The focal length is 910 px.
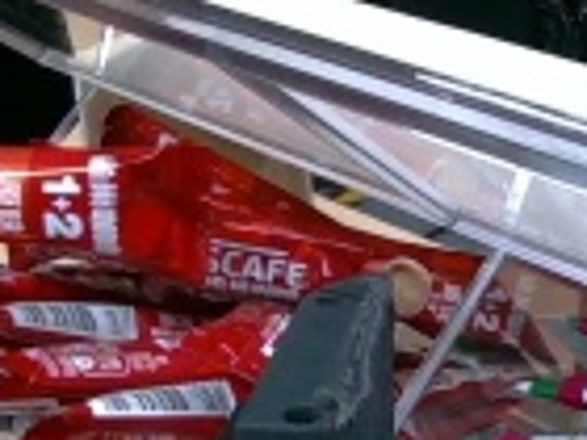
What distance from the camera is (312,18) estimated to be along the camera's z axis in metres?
0.262

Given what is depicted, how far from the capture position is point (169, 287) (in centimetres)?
23.4

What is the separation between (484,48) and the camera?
23.6 centimetres

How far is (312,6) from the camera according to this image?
0.271m

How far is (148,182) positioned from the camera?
0.207m

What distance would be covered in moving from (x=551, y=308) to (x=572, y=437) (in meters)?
0.040

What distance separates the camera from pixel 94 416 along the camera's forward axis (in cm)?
18.8

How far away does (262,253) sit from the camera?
22.9 centimetres

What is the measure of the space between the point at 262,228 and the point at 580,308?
81 mm

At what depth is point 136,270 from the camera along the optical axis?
0.215m

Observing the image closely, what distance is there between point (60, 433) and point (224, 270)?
0.177 ft

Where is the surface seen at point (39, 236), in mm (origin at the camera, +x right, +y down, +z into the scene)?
(-50, 4, 199)

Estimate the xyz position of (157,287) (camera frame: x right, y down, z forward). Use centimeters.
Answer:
(-3.2, 1.7, 23.5)

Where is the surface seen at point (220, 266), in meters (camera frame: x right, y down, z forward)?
(-0.017, 0.012, 0.227)

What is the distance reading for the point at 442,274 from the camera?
222 millimetres
